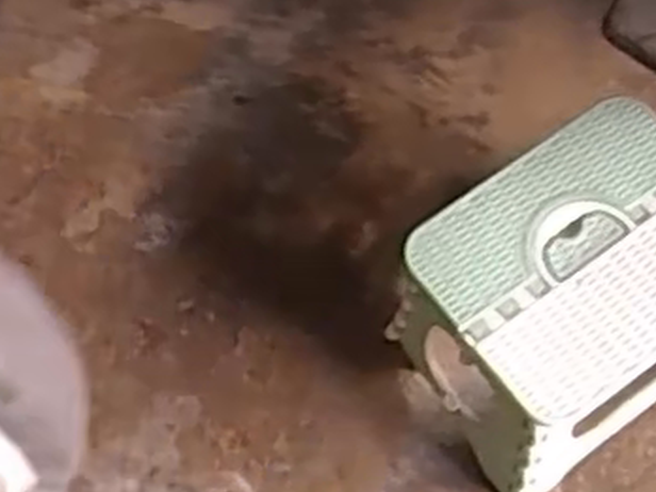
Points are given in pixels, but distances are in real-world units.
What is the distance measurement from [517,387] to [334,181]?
14.70 inches

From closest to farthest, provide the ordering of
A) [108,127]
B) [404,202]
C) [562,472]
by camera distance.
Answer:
[562,472]
[404,202]
[108,127]

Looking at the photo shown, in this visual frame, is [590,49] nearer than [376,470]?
No

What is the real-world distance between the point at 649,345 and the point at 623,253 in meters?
0.072

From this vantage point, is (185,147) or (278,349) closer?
(278,349)

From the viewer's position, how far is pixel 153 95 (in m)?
1.121

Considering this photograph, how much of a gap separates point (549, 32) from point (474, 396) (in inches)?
15.05

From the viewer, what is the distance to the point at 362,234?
1.024 m

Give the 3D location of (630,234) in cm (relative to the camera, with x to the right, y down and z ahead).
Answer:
(21.8, -0.8, 79.6)

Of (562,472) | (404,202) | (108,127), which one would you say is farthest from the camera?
(108,127)

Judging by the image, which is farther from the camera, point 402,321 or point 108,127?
point 108,127

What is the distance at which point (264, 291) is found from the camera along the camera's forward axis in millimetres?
1046

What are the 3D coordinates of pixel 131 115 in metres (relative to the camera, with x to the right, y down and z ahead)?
(-0.199, -0.131, 1.122)

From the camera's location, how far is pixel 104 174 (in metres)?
1.081

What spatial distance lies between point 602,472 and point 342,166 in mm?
372

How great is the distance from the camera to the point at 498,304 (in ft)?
2.566

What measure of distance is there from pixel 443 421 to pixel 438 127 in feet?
0.968

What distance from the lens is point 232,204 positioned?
1.102 meters

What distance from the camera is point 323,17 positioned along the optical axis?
1.117m

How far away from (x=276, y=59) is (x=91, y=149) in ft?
0.679

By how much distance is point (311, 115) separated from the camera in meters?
1.078

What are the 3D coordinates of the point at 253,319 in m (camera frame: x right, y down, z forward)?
(-0.066, 0.065, 0.986)

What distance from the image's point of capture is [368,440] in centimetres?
94.6
